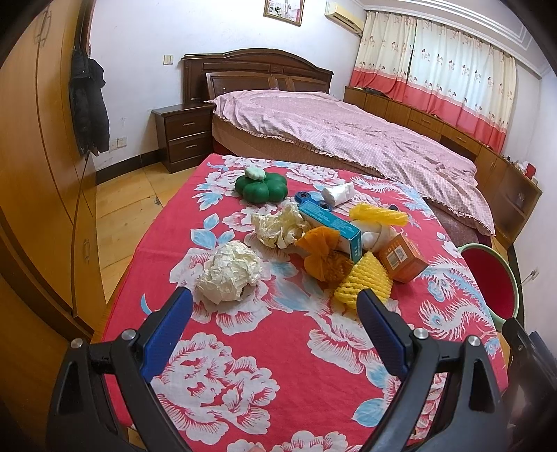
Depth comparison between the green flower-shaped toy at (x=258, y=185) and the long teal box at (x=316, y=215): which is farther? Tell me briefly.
Farther: the green flower-shaped toy

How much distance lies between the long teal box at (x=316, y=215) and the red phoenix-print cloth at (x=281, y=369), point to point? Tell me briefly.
About 17.3 cm apart.

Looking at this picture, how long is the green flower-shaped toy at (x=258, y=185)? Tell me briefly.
around 9.3 cm

